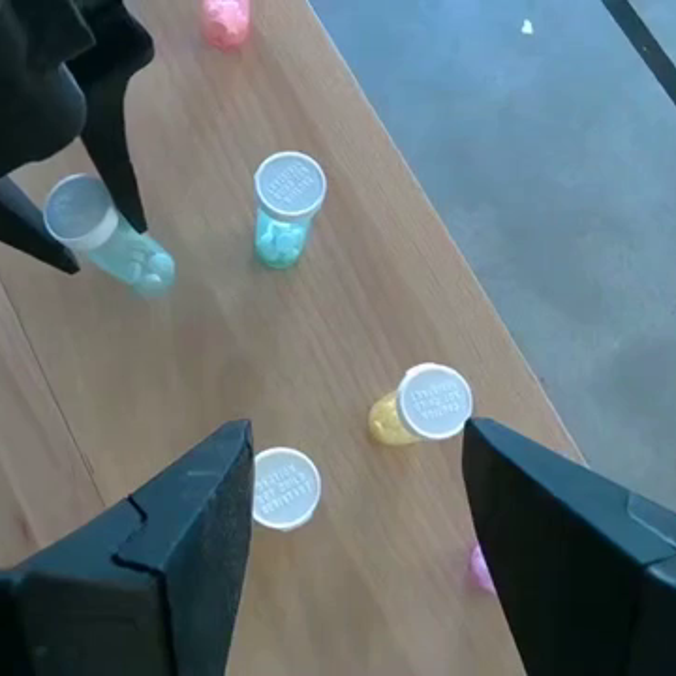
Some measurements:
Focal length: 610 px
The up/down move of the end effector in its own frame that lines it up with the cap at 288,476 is 6 centimeters down.
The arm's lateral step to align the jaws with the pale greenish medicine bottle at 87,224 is 9 centimeters to the left.
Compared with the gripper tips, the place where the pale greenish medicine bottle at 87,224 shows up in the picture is higher.
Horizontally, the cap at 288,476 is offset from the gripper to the left.
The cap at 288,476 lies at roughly 20 centimeters from the camera.
